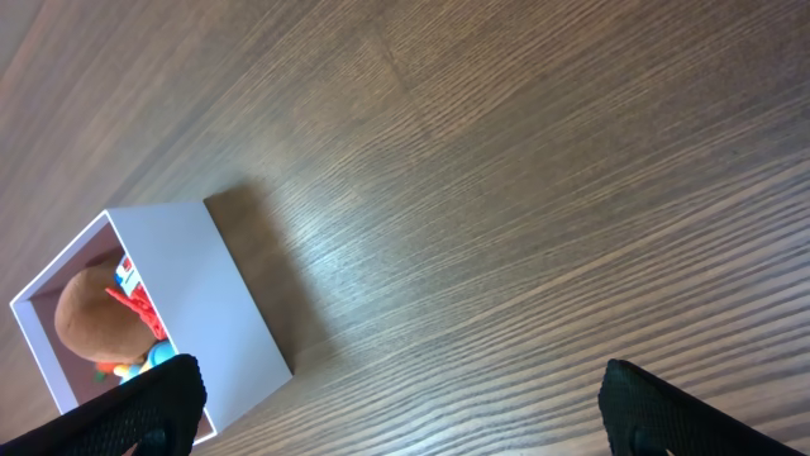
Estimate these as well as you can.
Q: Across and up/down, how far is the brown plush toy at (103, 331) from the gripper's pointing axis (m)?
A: left 0.26 metres, then down 0.16 metres
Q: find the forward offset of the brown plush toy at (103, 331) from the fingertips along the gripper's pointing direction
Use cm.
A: 21 centimetres
